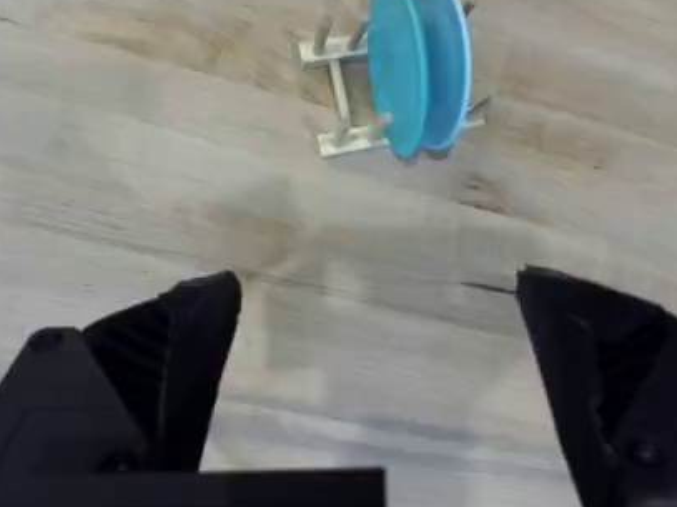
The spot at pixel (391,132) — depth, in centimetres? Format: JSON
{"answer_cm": 41.3}
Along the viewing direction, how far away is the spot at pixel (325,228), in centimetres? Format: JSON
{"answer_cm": 45.4}
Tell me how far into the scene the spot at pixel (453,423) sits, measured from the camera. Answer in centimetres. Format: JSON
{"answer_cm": 46.3}
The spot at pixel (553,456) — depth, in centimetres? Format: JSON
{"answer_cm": 47.2}
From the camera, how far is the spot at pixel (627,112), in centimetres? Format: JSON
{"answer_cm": 48.1}
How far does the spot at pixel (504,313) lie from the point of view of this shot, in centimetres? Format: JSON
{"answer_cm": 46.8}
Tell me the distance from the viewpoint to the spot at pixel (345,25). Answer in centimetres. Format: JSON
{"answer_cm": 45.6}
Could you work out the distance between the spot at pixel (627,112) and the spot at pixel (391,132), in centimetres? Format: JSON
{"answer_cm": 21.3}
